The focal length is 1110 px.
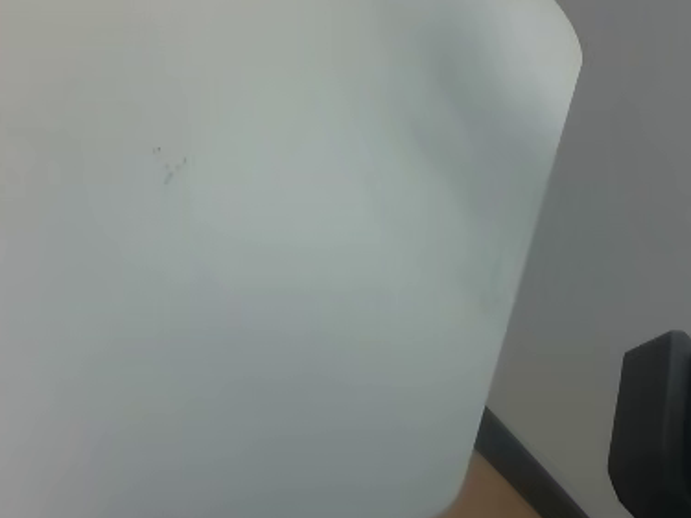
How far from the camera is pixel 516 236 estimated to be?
482 mm

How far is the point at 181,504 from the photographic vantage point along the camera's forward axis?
29.5 centimetres

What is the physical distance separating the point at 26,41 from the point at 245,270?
0.301ft

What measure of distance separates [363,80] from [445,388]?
0.127 m

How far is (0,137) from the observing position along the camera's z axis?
30.0cm

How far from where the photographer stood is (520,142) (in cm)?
51.9

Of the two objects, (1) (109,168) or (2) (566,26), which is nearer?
(1) (109,168)

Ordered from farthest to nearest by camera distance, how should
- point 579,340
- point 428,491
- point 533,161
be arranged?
point 579,340 > point 533,161 > point 428,491

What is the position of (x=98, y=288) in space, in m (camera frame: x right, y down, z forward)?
(-0.067, 0.008, 0.303)

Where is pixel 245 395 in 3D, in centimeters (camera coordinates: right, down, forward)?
(-2.9, 4.0, 32.7)

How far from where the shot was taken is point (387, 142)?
17.20 inches

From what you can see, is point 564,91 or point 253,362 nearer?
point 253,362

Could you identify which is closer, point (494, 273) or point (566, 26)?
point (494, 273)

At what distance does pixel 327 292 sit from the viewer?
374 mm

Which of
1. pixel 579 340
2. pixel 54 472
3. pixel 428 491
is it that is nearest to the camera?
pixel 54 472

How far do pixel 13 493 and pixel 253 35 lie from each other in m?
0.197

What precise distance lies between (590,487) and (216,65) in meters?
1.434

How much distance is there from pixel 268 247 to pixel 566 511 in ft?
4.667

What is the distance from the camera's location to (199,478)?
30.3 centimetres

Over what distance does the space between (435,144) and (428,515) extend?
16.4 cm

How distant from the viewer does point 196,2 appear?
383mm

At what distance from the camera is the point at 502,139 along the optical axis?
50.7cm

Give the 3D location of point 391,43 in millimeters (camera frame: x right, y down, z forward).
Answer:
(19, -90, 468)
